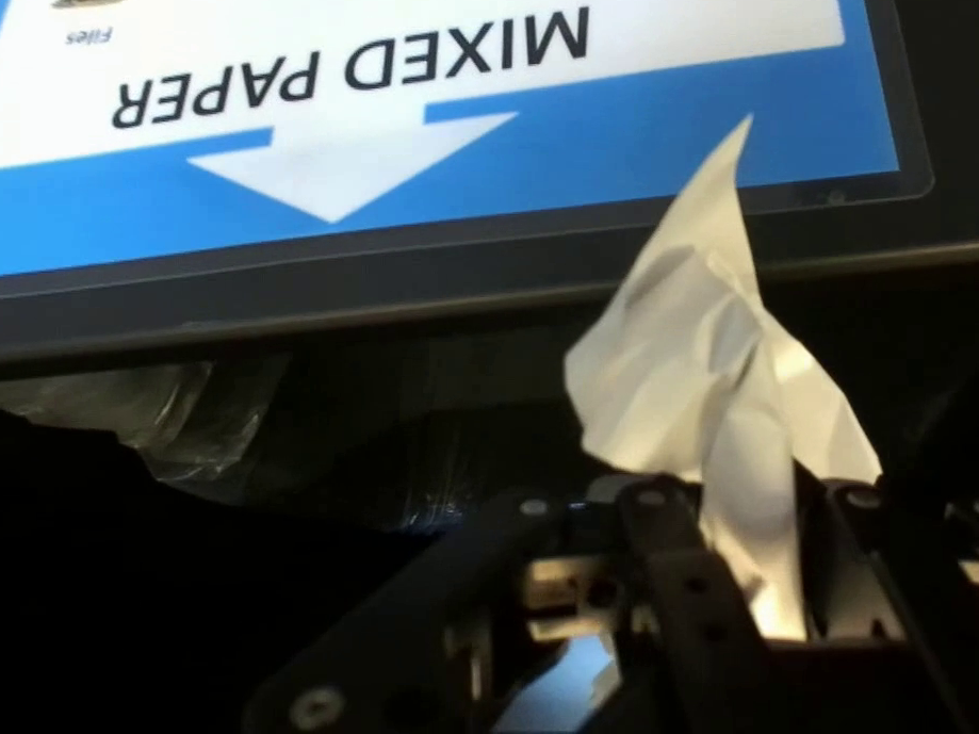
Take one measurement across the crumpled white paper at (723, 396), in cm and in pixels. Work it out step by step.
Real size ≈ 4.9 cm
Opposite edges: (584, 448), (818, 361)
Size in pixels = √((818 - 584)² + (448 - 361)²) = 250 px
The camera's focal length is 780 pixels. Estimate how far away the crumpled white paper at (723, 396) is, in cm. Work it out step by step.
Distance = focal length × real size / size in pixels = 780 × 4.9 / 250 = 15.3 cm
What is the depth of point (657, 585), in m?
0.096
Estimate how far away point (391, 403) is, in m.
0.553
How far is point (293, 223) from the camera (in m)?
0.207
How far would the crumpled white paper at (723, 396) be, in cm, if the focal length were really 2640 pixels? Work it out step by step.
Distance = focal length × real size / size in pixels = 2640 × 4.9 / 250 = 51.7 cm
